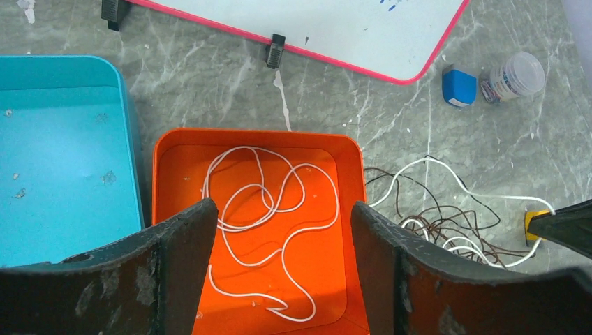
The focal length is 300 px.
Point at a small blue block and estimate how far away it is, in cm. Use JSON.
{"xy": [459, 80], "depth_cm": 40.6}
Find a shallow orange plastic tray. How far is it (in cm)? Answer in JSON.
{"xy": [319, 250], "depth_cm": 31.4}
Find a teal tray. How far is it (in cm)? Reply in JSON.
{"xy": [70, 160], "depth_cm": 25.6}
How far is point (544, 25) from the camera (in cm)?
53.8
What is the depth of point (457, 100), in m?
0.404
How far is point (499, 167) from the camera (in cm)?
43.2
